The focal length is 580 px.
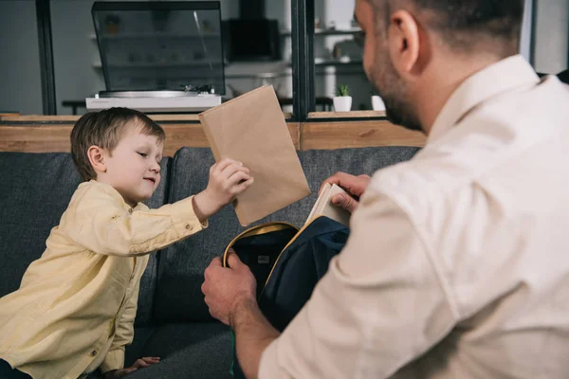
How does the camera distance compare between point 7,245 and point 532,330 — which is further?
point 7,245

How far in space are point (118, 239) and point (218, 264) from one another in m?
0.29

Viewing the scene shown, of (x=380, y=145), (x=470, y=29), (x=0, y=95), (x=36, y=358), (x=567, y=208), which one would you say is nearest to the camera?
(x=567, y=208)

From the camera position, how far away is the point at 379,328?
59cm

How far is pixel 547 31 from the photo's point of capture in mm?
5785

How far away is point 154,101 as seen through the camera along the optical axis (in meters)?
2.67

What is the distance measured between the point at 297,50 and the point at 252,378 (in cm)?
172

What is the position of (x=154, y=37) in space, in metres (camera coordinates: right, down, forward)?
(-1.36, -1.59, 6.04)

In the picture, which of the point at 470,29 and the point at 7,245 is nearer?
the point at 470,29

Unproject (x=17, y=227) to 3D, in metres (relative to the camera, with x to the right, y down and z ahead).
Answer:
(-0.88, 0.13, 1.91)

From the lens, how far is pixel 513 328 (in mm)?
597

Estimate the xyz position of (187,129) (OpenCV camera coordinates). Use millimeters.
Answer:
(-384, -238, 2287)

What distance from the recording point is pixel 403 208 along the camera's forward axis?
569 millimetres

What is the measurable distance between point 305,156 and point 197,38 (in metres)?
4.59

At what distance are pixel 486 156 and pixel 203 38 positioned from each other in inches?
200

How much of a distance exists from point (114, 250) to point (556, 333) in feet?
3.10

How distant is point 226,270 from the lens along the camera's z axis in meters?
1.07

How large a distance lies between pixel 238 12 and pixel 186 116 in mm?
5866

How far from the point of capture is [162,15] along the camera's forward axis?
5.77 m

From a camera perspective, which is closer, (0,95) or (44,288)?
(44,288)

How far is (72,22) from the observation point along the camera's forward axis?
7414 mm

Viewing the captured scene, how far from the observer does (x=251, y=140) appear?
120cm

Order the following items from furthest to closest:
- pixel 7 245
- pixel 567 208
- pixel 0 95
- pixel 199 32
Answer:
pixel 0 95 > pixel 199 32 > pixel 7 245 > pixel 567 208
